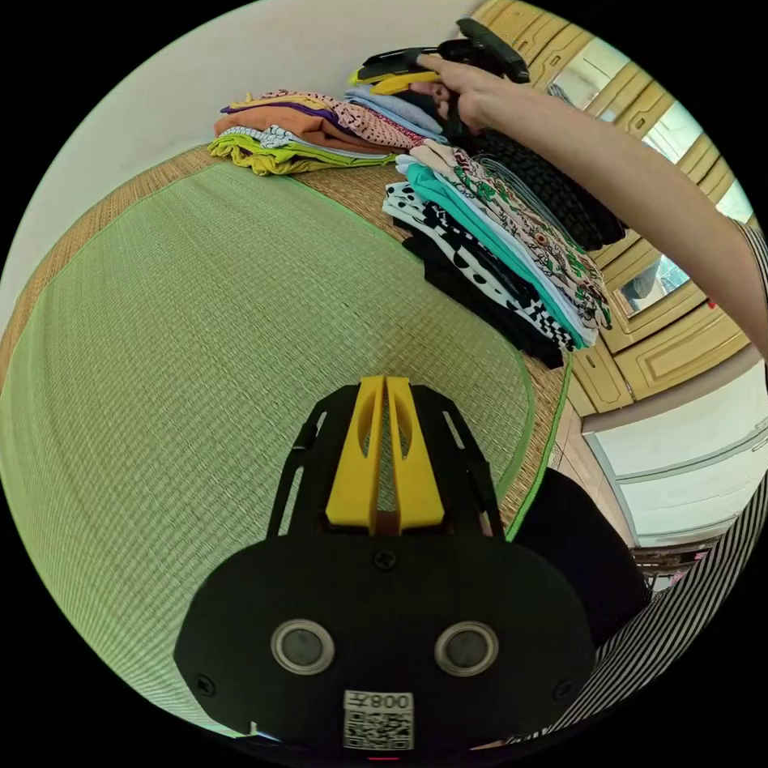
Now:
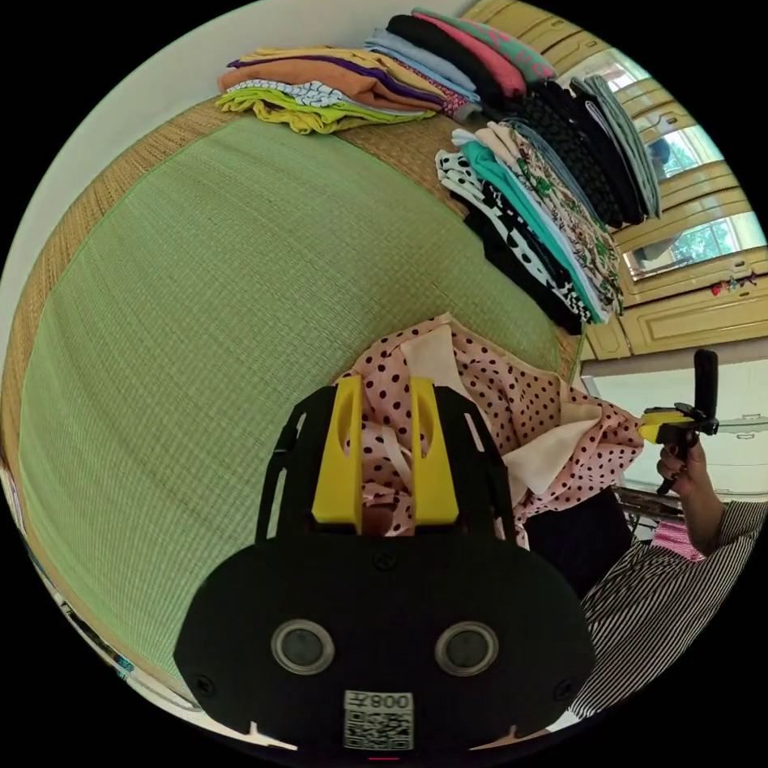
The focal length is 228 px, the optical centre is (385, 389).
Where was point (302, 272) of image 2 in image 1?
[208, 293]
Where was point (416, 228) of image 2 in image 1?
[341, 252]
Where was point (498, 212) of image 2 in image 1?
[442, 231]
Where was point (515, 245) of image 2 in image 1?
[465, 265]
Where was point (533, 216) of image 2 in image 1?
[481, 228]
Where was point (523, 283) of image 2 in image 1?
[479, 308]
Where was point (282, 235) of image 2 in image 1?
[205, 261]
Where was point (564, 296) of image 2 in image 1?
[531, 317]
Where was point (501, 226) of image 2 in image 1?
[446, 246]
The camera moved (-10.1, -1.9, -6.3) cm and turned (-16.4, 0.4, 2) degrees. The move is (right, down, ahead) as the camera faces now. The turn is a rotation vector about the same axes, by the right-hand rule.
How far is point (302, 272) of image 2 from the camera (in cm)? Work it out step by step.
Match in image 1: (208, 293)
Lens distortion: too large to triangulate
Depth: about 20.8 cm
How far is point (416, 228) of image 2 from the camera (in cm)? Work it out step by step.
Match in image 1: (341, 252)
Lens distortion: too large to triangulate
Depth: about 25.4 cm
